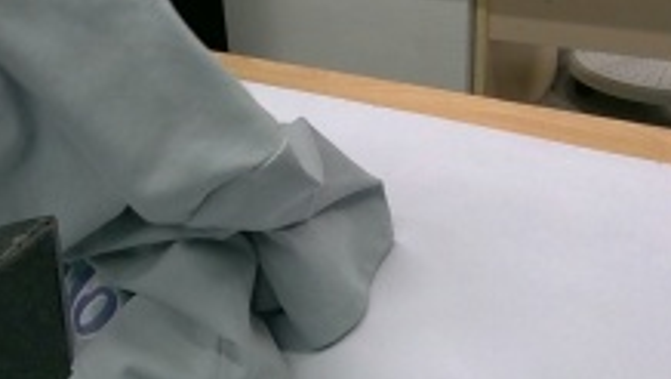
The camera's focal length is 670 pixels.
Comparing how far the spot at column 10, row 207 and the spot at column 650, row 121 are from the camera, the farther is the spot at column 650, row 121.
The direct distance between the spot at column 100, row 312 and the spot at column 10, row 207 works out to 5.0 cm.
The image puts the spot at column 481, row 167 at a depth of 40.6 cm.
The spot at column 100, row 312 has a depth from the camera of 24.8 cm.
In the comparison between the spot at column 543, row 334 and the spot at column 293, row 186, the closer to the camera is the spot at column 293, row 186.
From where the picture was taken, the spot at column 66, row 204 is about 22.6 cm away.
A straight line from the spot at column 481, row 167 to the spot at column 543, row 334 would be 14.7 cm long.
